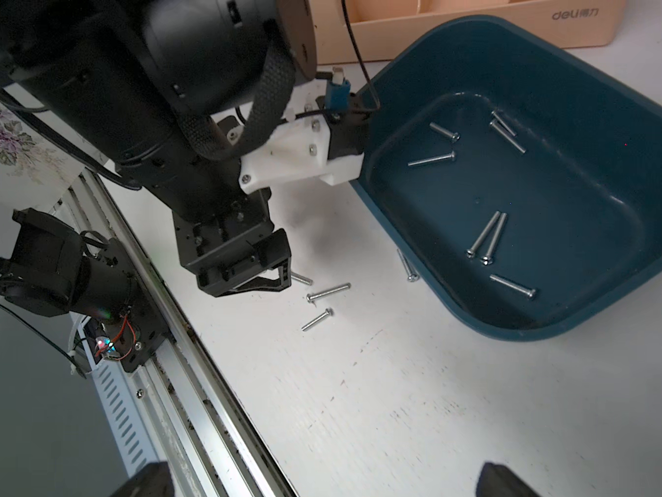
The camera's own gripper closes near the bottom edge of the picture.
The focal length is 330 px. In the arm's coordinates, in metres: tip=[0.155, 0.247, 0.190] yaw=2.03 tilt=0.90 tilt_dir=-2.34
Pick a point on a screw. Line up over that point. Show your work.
Screw: at (499, 279)
Where the gripper would land: (413, 450)
Gap right in the image ≈ 0.079 m
Gap up in the image ≈ 0.117 m
Image right, in the arm's axes = (cos(yaw), sin(yaw)) = (cos(2.03), sin(2.03)) = (-0.443, 0.896)
Image up, in the arm's axes = (-sin(yaw), cos(yaw)) = (-0.896, -0.443)
Move = gap right × image right + gap up × image up = 0.079 × (-0.443, 0.896) + 0.117 × (-0.896, -0.443) = (-0.140, 0.019) m
Target = tip + move = (0.155, 0.247) + (-0.140, 0.019) = (0.015, 0.266) m
Length of the move = √((-0.140)² + 0.019²) = 0.141 m
Already lined up (within 0.02 m)? 0.141 ≥ 0.02, so no
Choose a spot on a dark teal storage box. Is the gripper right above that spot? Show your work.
Dark teal storage box: at (615, 193)
Where the gripper would land: (413, 450)
Gap right in the image ≈ 0.165 m
Gap up in the image ≈ 0.168 m
Image right, in the arm's axes = (cos(yaw), sin(yaw)) = (cos(2.03), sin(2.03)) = (-0.443, 0.896)
Image up, in the arm's axes = (-sin(yaw), cos(yaw)) = (-0.896, -0.443)
Move = gap right × image right + gap up × image up = 0.165 × (-0.443, 0.896) + 0.168 × (-0.896, -0.443) = (-0.224, 0.073) m
Target = tip + move = (0.155, 0.247) + (-0.224, 0.073) = (-0.069, 0.320) m
Length of the move = √((-0.224)² + 0.073²) = 0.236 m
Lined up (within 0.02 m)? 0.236 ≥ 0.02, so no
